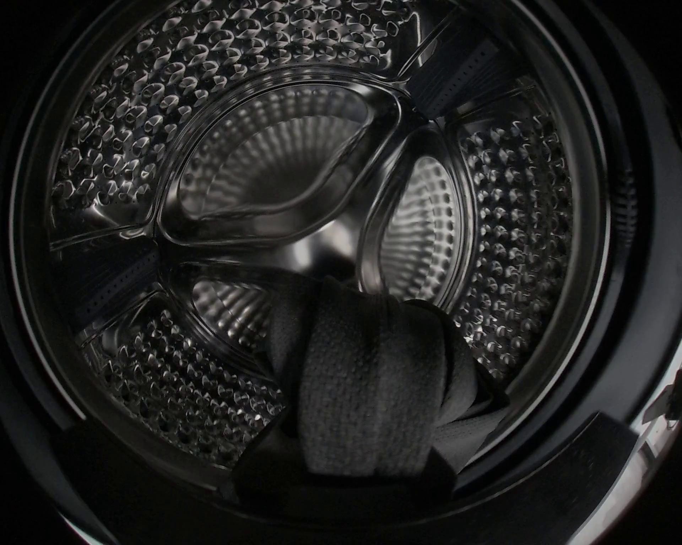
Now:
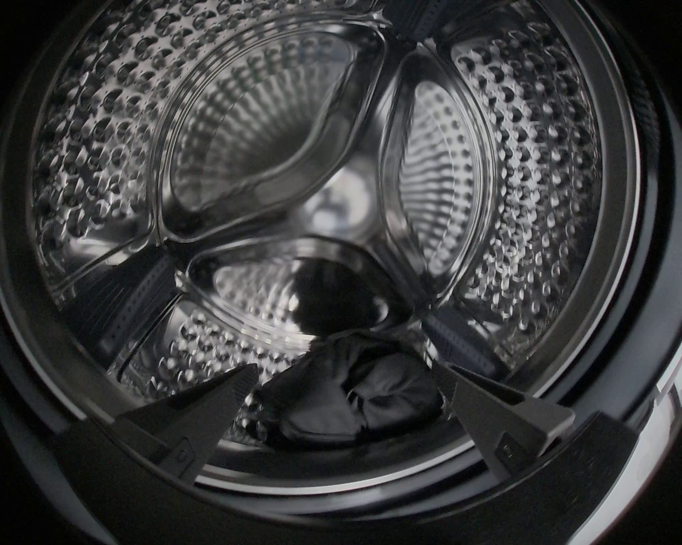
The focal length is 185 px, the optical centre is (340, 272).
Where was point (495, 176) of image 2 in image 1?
[473, 249]
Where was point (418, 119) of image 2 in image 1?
[415, 186]
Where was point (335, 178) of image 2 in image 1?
[327, 226]
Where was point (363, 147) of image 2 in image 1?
[358, 202]
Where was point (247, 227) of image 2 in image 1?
[236, 250]
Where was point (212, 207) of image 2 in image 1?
[209, 220]
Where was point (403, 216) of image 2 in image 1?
[378, 273]
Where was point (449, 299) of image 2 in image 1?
hidden
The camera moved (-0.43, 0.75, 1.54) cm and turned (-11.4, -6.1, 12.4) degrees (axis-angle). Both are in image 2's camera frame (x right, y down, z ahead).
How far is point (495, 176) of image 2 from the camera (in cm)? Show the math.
Same point in image 1: (473, 249)
Lens distortion: too large to triangulate
Depth by eye ≈ 21.8 cm
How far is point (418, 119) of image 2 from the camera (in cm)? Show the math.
Same point in image 1: (415, 186)
Lens distortion: too large to triangulate
Depth by eye ≈ 18.4 cm
